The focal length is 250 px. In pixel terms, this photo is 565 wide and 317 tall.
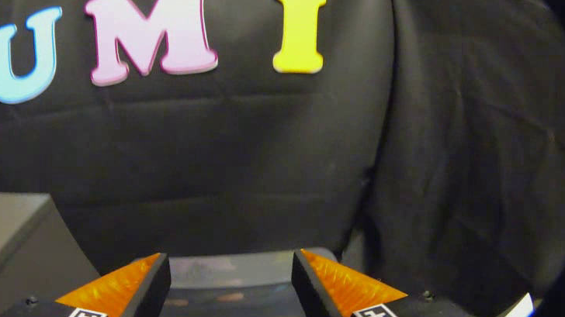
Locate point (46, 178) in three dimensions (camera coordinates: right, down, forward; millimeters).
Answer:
(-779, 81, 580)

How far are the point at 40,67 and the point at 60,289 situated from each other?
705 mm

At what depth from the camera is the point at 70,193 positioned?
63.1 centimetres

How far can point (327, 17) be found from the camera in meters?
0.65

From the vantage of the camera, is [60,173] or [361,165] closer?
[60,173]

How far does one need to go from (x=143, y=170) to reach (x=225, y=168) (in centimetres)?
25.5

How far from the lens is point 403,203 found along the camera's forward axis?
2.735 ft

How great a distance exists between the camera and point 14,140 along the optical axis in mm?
480

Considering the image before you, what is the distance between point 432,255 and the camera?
0.71 m

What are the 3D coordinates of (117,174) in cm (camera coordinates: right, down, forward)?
(-50.3, 5.6, 66.4)

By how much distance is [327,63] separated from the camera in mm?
721

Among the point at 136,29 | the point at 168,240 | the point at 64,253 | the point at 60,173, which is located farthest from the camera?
the point at 168,240

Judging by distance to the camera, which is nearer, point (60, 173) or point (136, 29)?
point (136, 29)

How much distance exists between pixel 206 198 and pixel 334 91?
0.57 meters

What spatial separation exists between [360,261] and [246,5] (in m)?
1.19

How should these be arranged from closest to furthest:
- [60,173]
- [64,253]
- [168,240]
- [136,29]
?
[64,253], [136,29], [60,173], [168,240]

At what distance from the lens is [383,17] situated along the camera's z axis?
69.8 centimetres

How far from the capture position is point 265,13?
599 millimetres

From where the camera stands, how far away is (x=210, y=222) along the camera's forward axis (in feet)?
2.74

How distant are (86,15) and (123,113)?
0.37m

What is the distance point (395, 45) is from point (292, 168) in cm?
62.5

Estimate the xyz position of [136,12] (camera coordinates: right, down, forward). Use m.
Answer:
(-0.360, -0.455, 0.487)

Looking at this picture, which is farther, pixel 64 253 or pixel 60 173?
pixel 60 173
